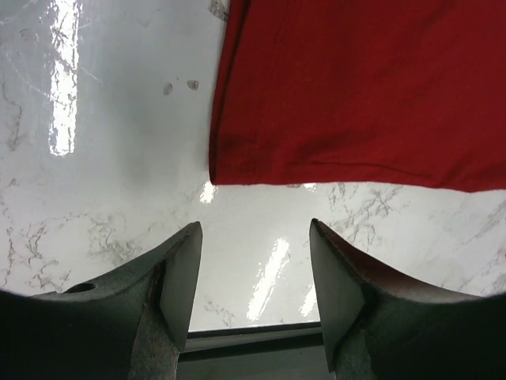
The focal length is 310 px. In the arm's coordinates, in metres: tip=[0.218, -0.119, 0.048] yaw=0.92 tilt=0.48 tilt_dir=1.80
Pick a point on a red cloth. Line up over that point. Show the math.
Red cloth: at (337, 90)
Where the gripper would land: (232, 190)
Offset right in the image ≈ 0.061 m
Offset up in the image ≈ 0.054 m
Image right, in the arm's axes = (cos(yaw), sin(yaw)) = (cos(0.92), sin(0.92)) = (0.606, 0.796)
Image up, in the arm's axes = (-sin(yaw), cos(yaw)) = (-0.796, 0.606)
Move = offset right × image right + offset up × image up = 0.061 × (0.606, 0.796) + 0.054 × (-0.796, 0.606) = (-0.006, 0.081) m
New position = tip + move = (0.218, -0.119) + (-0.006, 0.081) = (0.212, -0.038) m
Distance to move = √((-0.006)² + 0.081²) = 0.081 m
Lined up before moving (within 0.02 m)? 0.081 ≥ 0.02, so no
